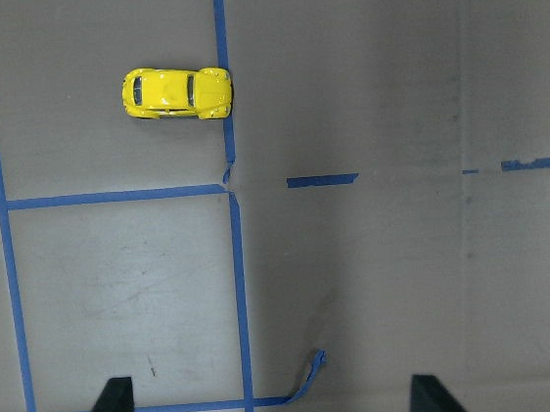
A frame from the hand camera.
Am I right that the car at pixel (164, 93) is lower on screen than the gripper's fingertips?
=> No.
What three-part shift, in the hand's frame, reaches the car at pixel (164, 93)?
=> Left: 3.2 inches, up: 5.7 inches, forward: 11.0 inches.
